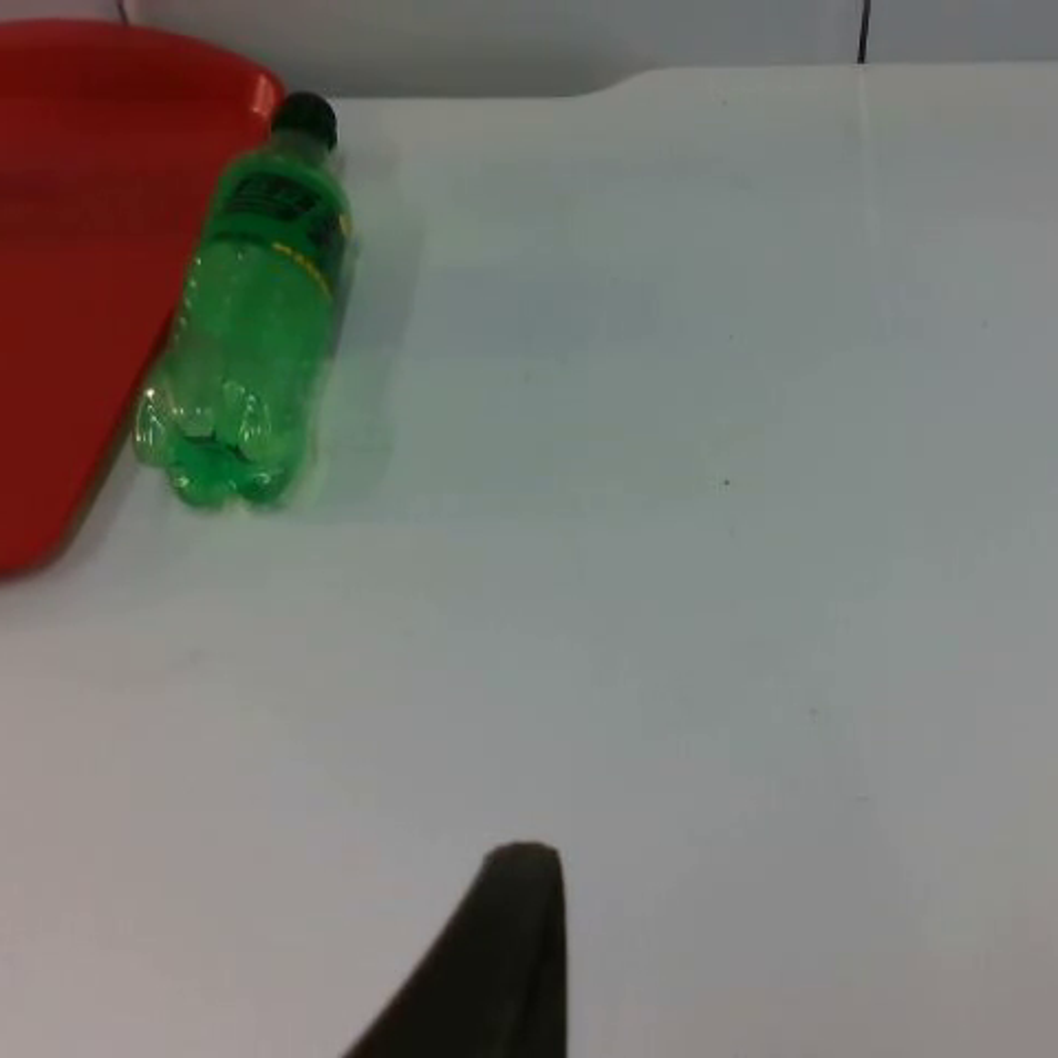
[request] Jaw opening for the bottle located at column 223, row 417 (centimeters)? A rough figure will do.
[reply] 6 cm
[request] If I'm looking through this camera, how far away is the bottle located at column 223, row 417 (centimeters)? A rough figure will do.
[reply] 50 cm
